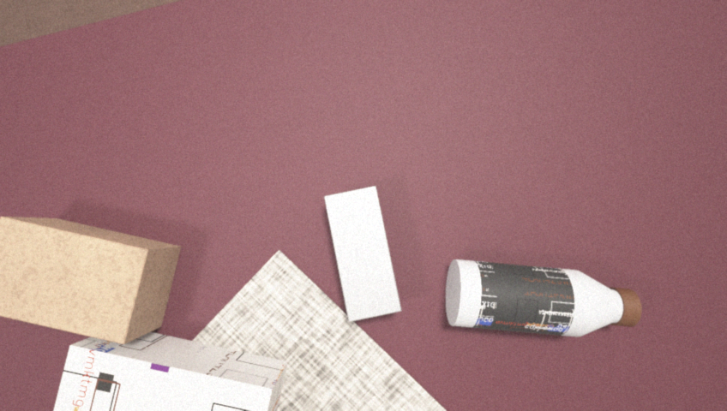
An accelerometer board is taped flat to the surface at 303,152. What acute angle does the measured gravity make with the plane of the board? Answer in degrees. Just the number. 90
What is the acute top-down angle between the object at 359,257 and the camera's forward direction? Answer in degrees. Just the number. 12
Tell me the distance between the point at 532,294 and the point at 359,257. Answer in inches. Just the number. 5.2
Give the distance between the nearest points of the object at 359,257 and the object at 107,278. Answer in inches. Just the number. 5.3
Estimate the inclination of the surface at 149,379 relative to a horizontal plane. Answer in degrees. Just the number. 0
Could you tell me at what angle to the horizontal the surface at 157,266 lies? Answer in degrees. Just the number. 90
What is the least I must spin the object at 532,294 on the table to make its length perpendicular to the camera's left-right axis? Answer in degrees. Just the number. 86
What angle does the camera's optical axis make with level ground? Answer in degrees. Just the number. 87
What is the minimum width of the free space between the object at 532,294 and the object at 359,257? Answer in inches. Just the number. 1.6
